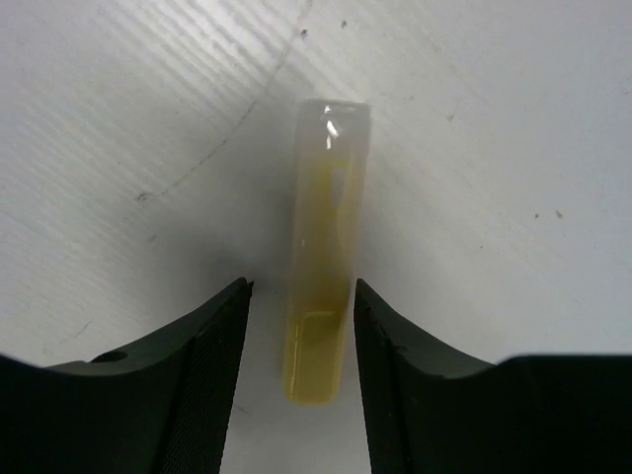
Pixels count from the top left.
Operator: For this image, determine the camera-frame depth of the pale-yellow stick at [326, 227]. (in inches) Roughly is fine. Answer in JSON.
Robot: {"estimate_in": 5}
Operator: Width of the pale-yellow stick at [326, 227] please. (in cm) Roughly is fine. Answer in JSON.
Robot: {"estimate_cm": 2}
